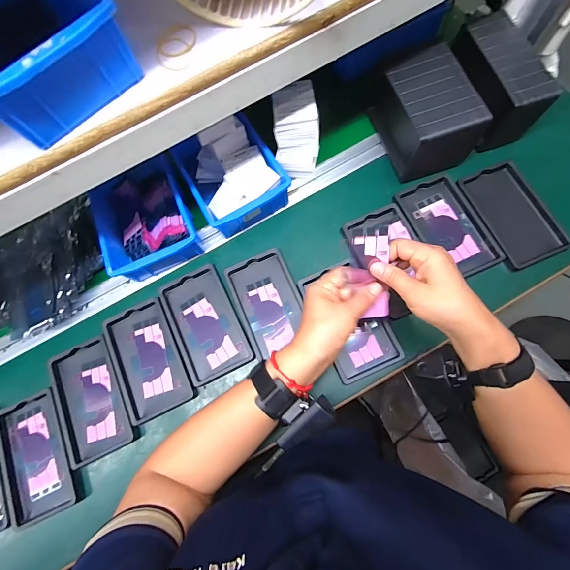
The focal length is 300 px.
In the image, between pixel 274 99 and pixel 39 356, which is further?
pixel 39 356

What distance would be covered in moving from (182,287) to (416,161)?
39.6 centimetres

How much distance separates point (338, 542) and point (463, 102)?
50.9 cm

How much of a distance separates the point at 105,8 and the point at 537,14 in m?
0.56

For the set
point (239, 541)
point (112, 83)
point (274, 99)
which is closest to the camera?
point (239, 541)

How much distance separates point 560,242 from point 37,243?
796 millimetres

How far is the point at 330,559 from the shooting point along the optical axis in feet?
0.73

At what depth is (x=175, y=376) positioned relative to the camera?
0.43 m

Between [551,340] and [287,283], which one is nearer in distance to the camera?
[287,283]

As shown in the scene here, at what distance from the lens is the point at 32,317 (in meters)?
0.45

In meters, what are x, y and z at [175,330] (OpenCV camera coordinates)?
(-0.160, 0.067, 0.445)

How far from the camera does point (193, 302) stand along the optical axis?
46.1 centimetres

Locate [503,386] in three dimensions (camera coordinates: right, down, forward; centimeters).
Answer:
(21.7, 10.0, 30.1)

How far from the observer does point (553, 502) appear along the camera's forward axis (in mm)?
261

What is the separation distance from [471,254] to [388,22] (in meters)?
0.32

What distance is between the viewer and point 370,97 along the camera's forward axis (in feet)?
1.76

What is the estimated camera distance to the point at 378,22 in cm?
34.5

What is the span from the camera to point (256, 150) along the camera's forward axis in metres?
0.47

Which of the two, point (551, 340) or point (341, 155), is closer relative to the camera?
point (341, 155)

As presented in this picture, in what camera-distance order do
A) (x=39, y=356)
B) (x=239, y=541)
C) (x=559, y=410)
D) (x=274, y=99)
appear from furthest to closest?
(x=39, y=356) > (x=274, y=99) > (x=559, y=410) > (x=239, y=541)

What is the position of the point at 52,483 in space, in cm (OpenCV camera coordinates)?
(-31.7, 27.1, 41.4)

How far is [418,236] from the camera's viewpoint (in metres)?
0.45

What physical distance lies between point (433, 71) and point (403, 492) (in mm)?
507
